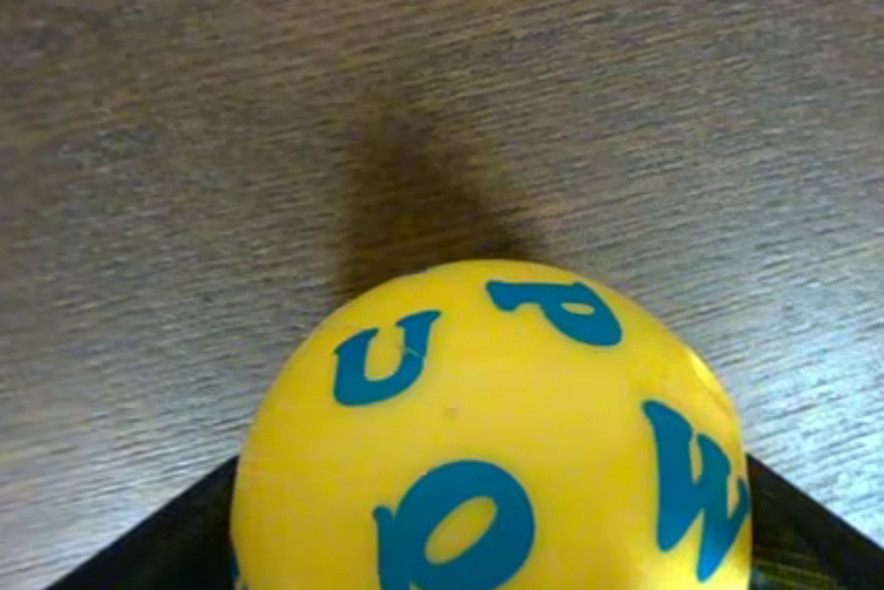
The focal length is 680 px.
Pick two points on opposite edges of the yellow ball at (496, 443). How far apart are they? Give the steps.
Real span ≈ 5.4 cm
Edge pixels: (247, 443), (738, 443)
Span in the image = 738 − 247 = 491 px
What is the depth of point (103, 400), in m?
0.118
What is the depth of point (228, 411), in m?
0.120
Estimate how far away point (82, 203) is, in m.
0.109
